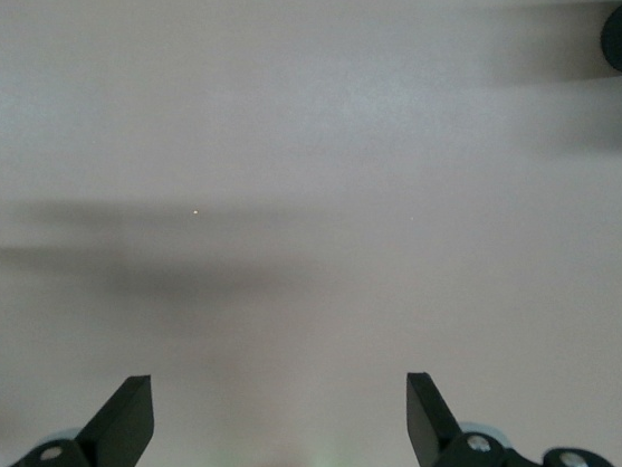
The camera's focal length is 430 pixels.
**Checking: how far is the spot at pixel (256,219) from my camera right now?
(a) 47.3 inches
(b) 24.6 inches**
(b) 24.6 inches

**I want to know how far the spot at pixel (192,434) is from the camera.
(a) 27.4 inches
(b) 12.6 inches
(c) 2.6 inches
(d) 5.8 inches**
(a) 27.4 inches

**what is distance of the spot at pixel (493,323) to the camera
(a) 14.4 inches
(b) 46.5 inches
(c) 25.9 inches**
(c) 25.9 inches

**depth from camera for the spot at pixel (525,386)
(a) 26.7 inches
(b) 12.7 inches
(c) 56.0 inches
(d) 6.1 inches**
(a) 26.7 inches

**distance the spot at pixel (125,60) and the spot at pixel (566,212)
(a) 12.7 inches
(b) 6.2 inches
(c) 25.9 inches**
(c) 25.9 inches

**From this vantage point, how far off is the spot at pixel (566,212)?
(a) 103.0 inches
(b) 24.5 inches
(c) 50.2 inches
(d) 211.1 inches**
(b) 24.5 inches

